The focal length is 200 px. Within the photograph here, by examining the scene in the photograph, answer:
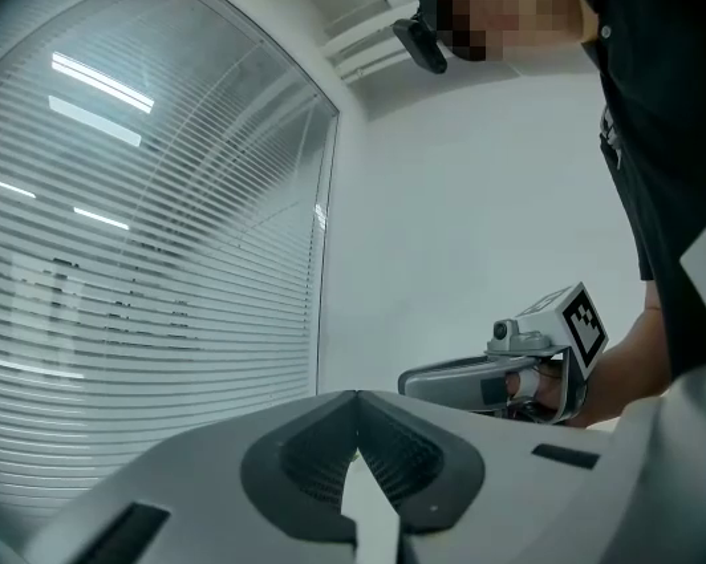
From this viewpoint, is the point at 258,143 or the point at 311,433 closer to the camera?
the point at 311,433

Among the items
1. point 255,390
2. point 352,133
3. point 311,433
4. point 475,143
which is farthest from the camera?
point 352,133

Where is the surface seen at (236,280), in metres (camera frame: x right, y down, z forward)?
(-0.329, -0.006, 0.528)

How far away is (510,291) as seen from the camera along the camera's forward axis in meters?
0.56

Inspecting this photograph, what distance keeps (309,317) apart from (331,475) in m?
0.70

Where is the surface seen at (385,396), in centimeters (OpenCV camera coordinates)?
(1.7, 6.0, 9.6)

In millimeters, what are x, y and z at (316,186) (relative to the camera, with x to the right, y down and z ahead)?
(-163, -422, 838)

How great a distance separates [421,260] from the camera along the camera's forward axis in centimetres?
70.7

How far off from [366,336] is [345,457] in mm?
648

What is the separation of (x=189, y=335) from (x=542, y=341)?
630 mm

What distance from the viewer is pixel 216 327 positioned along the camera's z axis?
465mm

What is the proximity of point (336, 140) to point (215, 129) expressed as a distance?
632mm

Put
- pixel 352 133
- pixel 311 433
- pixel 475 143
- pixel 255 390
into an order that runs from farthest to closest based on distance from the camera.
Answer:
pixel 352 133 > pixel 475 143 > pixel 255 390 > pixel 311 433

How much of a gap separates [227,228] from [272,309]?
11.11 inches

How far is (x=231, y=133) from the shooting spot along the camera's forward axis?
0.49 meters

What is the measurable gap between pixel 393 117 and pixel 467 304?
113.8cm

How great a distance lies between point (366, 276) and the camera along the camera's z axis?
776 millimetres

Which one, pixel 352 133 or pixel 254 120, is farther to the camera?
pixel 352 133

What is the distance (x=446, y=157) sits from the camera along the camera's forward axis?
78.1 cm

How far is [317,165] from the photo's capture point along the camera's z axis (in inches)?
33.51

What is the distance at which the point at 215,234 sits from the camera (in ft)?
1.59

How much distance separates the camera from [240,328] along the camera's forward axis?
1.716 ft

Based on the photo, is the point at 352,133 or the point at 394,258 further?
the point at 352,133
